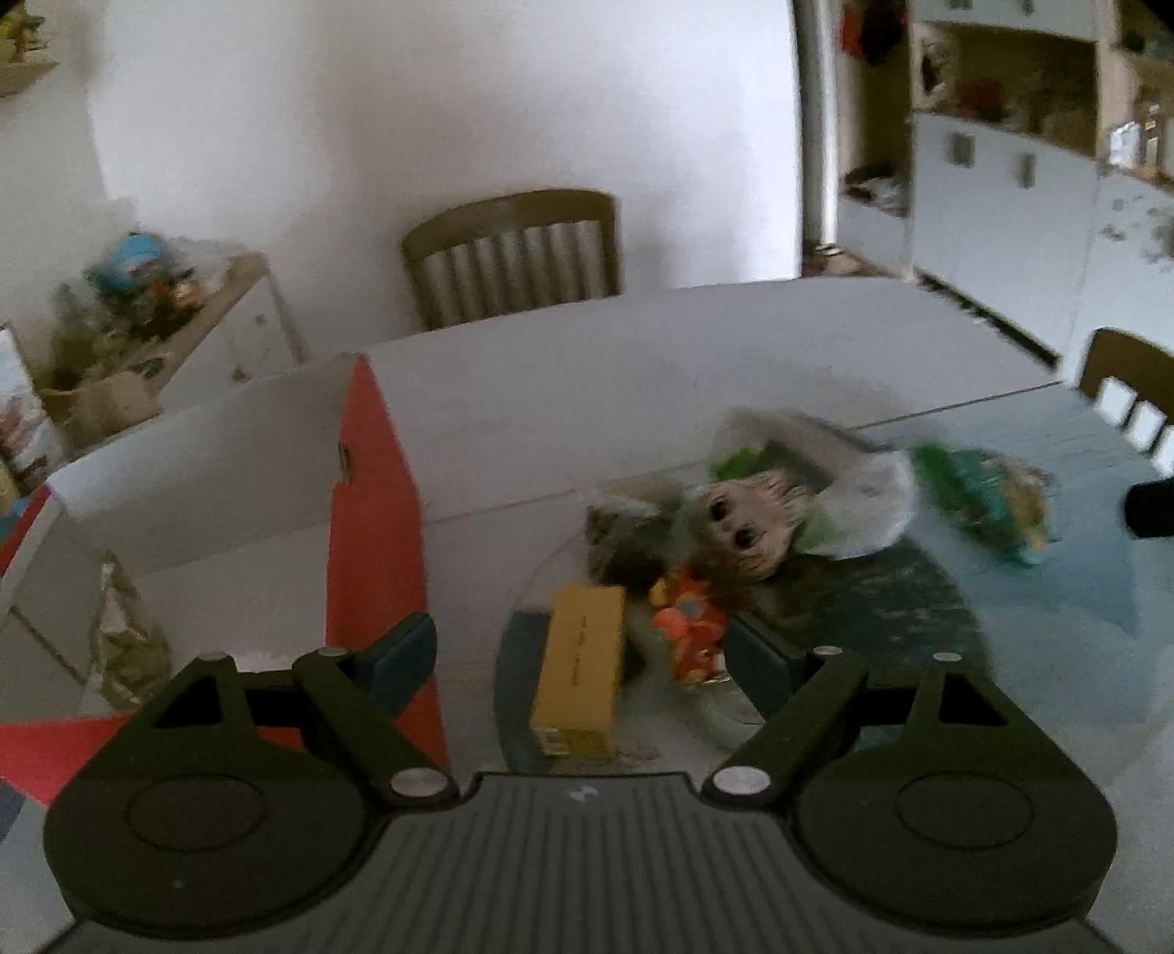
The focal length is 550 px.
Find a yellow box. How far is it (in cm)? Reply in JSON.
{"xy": [579, 672], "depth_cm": 20.8}
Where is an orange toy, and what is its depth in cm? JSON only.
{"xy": [690, 624], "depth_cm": 22.0}
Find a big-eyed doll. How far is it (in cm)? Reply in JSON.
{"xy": [742, 521], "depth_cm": 24.9}
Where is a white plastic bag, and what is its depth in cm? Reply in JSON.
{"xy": [866, 505], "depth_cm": 24.4}
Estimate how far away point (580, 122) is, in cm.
98.7
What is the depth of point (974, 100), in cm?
151.7
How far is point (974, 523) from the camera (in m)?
0.255
